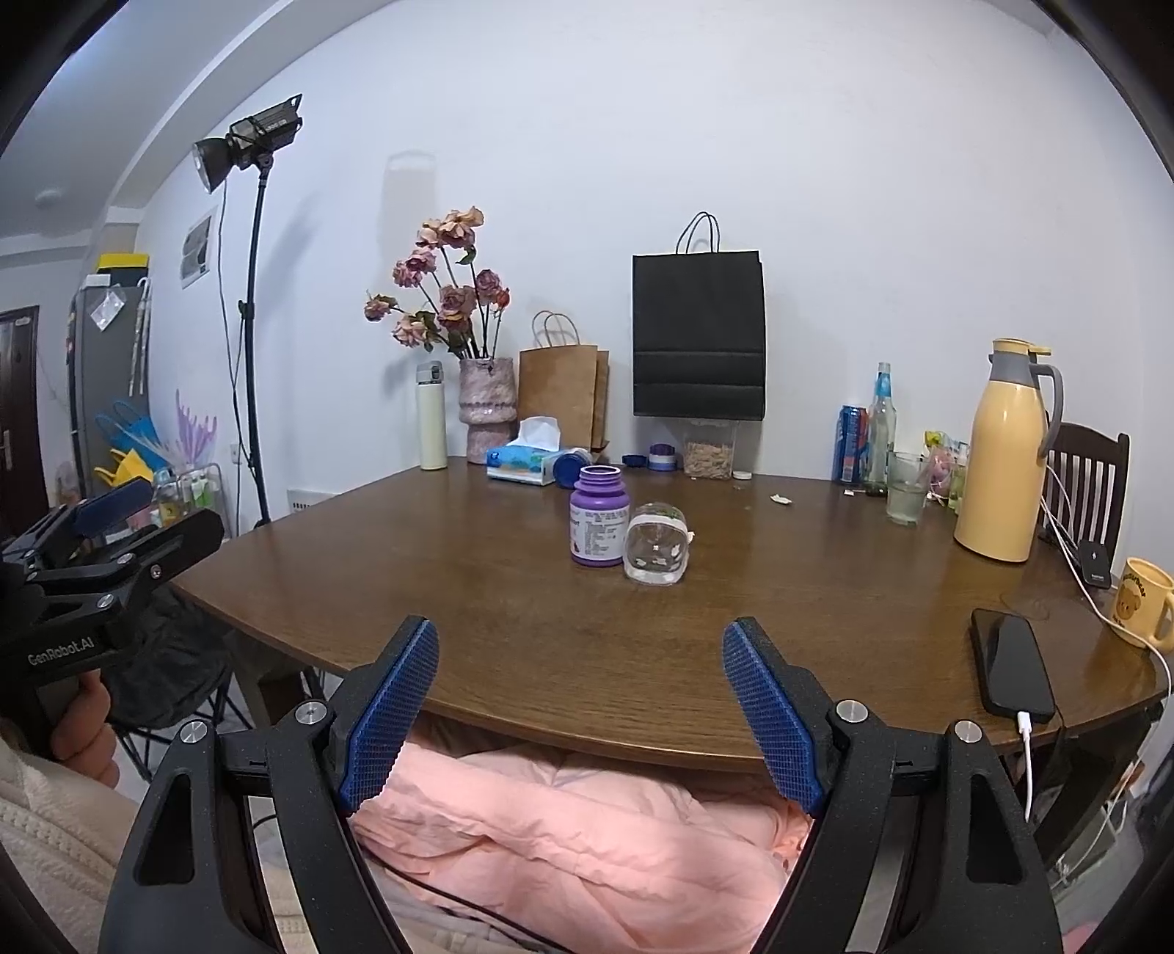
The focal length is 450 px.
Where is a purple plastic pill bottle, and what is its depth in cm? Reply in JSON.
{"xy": [599, 517], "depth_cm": 46.1}
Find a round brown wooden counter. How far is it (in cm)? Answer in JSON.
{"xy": [685, 660], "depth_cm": 31.2}
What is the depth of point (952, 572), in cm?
41.6
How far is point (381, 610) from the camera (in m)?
0.377
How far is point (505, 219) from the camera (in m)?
0.931
